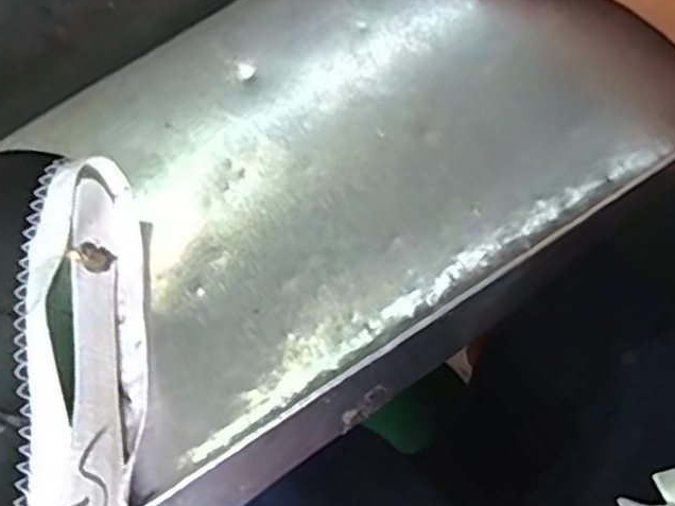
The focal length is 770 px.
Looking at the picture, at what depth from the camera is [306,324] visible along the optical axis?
1.383 ft

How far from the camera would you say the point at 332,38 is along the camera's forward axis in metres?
0.464

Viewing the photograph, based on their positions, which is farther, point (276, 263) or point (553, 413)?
point (553, 413)

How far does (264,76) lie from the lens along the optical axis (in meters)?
0.456

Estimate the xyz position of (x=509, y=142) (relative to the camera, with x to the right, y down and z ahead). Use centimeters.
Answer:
(9.9, -6.2, 45.1)

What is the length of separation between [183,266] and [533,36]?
24.3cm

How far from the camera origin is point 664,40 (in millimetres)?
445

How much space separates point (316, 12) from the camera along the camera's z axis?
18.41 inches

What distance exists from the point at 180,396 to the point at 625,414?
13.68 inches

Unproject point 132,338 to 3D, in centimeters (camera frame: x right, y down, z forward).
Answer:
(-11.0, 4.6, 40.6)

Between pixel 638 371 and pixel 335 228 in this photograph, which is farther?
pixel 638 371

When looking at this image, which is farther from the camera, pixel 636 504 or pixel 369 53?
pixel 636 504

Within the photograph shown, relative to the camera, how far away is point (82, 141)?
442 mm

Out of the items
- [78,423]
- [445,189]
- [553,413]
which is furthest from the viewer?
[553,413]

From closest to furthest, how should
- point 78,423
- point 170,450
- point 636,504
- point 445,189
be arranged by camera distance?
point 78,423
point 170,450
point 445,189
point 636,504

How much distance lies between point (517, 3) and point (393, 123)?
4.07 inches

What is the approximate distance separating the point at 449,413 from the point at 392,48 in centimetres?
31.5

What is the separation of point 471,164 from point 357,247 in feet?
0.272

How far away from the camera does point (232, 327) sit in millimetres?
418

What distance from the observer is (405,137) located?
0.453 meters

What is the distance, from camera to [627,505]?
0.535 meters

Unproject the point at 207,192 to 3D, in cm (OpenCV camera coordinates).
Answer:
(-7.4, -3.3, 43.9)

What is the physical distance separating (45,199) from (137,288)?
3.03 inches
